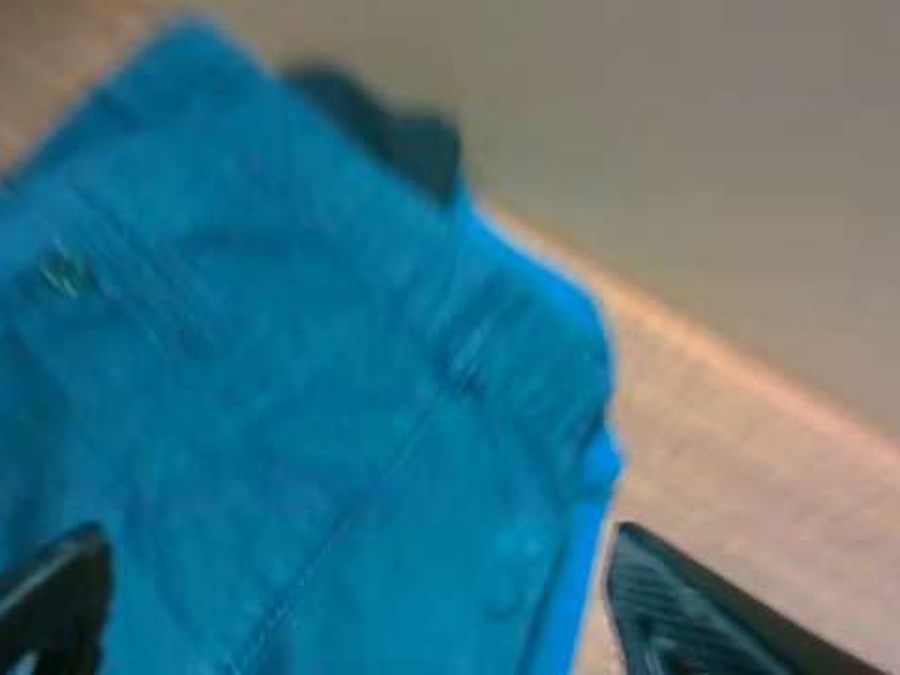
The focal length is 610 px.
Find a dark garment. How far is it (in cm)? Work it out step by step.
Position in the image: (411, 141)
Endpoints: (309, 68), (461, 175)
Span in the image = √((461 − 309)² + (175 − 68)²) = 186 px
Physical span ≈ 9.0 cm
Distance = focal length × physical span ÷ span in the image = 610 × 9.0 ÷ 186 = 29.5 cm
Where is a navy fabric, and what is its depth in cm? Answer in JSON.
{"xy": [199, 349], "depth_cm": 22.2}
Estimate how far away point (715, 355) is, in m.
0.285
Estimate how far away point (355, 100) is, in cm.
28.5
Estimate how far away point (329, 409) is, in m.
0.219
